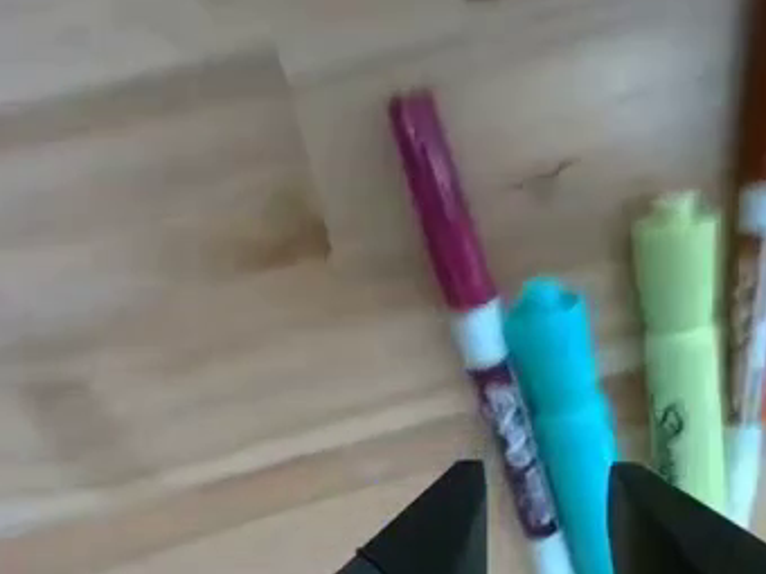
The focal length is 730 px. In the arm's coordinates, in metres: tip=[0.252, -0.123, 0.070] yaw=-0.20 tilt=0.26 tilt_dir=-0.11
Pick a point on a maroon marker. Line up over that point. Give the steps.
Maroon marker: at (476, 379)
Spot straight below the gripper: (461, 360)
Error right in the picture ≈ 0.004 m
Error up in the picture ≈ -0.004 m
Picture right, in the arm's axes = (cos(yaw), sin(yaw)) = (cos(-0.20), sin(-0.20)) = (0.980, -0.199)
Picture up, in the arm's axes = (-sin(yaw), cos(yaw)) = (0.199, 0.980)
Move = error right × picture right + error up × picture up = 0.004 × (0.980, -0.199) + (-0.004) × (0.199, 0.980) = (0.003, -0.005) m
New position = tip + move = (0.252, -0.123) + (0.003, -0.005) = (0.255, -0.128) m
Distance to move = √(0.003² + (-0.005)²) = 0.006 m
Already lined up (within 0.02 m)? 0.006 < 0.02, so yes
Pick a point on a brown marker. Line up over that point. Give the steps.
Brown marker: at (764, 165)
Spot straight below the gripper: (461, 360)
Error right in the picture ≈ 0.072 m
Error up in the picture ≈ 0.045 m
Picture right, in the arm's axes = (cos(yaw), sin(yaw)) = (cos(-0.20), sin(-0.20)) = (0.980, -0.199)
Picture up, in the arm's axes = (-sin(yaw), cos(yaw)) = (0.199, 0.980)
Move = error right × picture right + error up × picture up = 0.072 × (0.980, -0.199) + 0.045 × (0.199, 0.980) = (0.080, 0.030) m
New position = tip + move = (0.252, -0.123) + (0.080, 0.030) = (0.332, -0.093) m
Distance to move = √(0.080² + 0.030²) = 0.085 m
Already lined up (within 0.02 m)? 0.085 ≥ 0.02, so no
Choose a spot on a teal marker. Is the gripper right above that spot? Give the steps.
Teal marker: at (571, 458)
Spot straight below the gripper: (461, 360)
Error right in the picture ≈ 0.026 m
Error up in the picture ≈ -0.024 m
Picture right, in the arm's axes = (cos(yaw), sin(yaw)) = (cos(-0.20), sin(-0.20)) = (0.980, -0.199)
Picture up, in the arm's axes = (-sin(yaw), cos(yaw)) = (0.199, 0.980)
Move = error right × picture right + error up × picture up = 0.026 × (0.980, -0.199) + (-0.024) × (0.199, 0.980) = (0.021, -0.029) m
New position = tip + move = (0.252, -0.123) + (0.021, -0.029) = (0.273, -0.152) m
Distance to move = √(0.021² + (-0.029)²) = 0.036 m
Lined up (within 0.02 m)? 0.036 ≥ 0.02, so no
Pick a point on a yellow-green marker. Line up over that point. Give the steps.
Yellow-green marker: at (681, 347)
Spot straight below the gripper: (461, 360)
Error right in the picture ≈ 0.051 m
Error up in the picture ≈ 0.003 m
Picture right, in the arm's axes = (cos(yaw), sin(yaw)) = (cos(-0.20), sin(-0.20)) = (0.980, -0.199)
Picture up, in the arm's axes = (-sin(yaw), cos(yaw)) = (0.199, 0.980)
Move = error right × picture right + error up × picture up = 0.051 × (0.980, -0.199) + 0.003 × (0.199, 0.980) = (0.051, -0.007) m
New position = tip + move = (0.252, -0.123) + (0.051, -0.007) = (0.303, -0.130) m
Distance to move = √(0.051² + (-0.007)²) = 0.051 m
Already lined up (within 0.02 m)? 0.051 ≥ 0.02, so no
